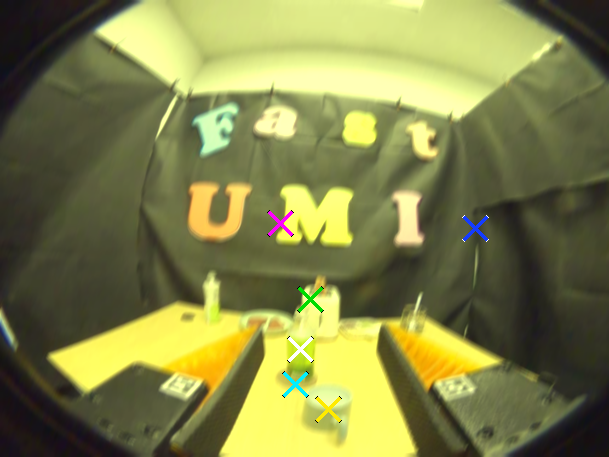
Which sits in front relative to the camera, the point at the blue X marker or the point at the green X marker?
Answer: The point at the green X marker is nearer.
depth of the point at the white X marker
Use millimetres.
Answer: Estimated at 418 mm.
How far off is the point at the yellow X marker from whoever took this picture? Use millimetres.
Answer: Its depth is about 239 mm.
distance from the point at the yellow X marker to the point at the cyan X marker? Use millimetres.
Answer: They're about 193 mm apart.
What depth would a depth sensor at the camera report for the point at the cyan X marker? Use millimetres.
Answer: 401 mm, roughly.
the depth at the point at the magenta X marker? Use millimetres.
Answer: 1064 mm, roughly.
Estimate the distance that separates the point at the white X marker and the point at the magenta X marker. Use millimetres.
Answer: Around 724 mm, point to point.
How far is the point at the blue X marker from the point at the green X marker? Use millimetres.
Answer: My estimate is 1026 mm.
